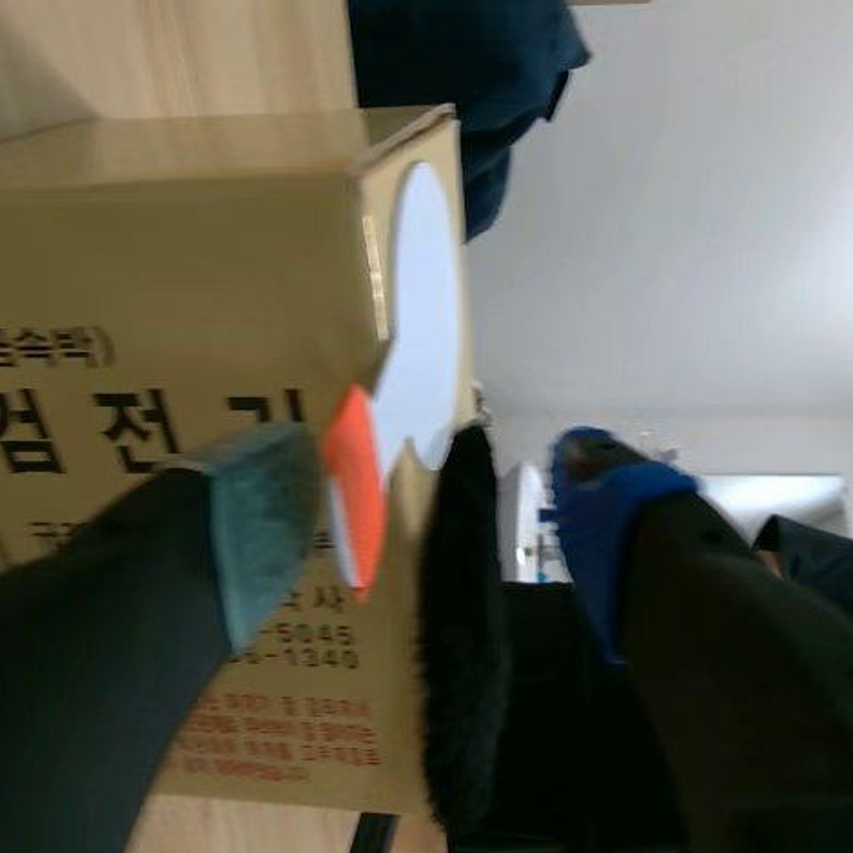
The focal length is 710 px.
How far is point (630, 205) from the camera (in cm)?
145.5
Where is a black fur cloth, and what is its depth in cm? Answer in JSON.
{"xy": [465, 663], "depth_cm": 17.6}
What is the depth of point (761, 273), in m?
1.655
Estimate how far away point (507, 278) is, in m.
1.738
